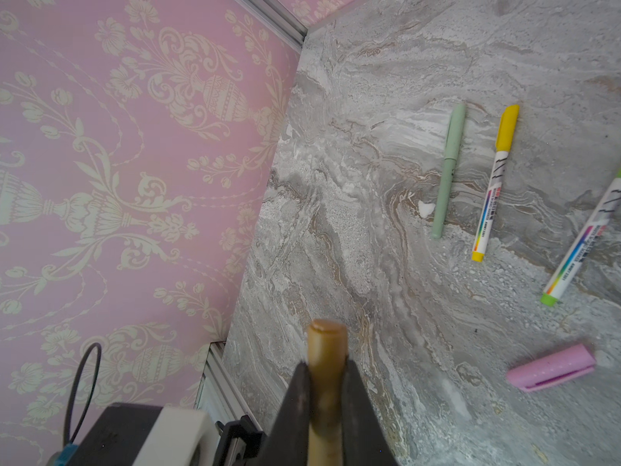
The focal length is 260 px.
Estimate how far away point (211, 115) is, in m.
0.549
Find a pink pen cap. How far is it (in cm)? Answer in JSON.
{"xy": [571, 363], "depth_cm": 18.8}
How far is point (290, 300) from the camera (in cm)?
44.7
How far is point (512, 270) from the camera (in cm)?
23.2
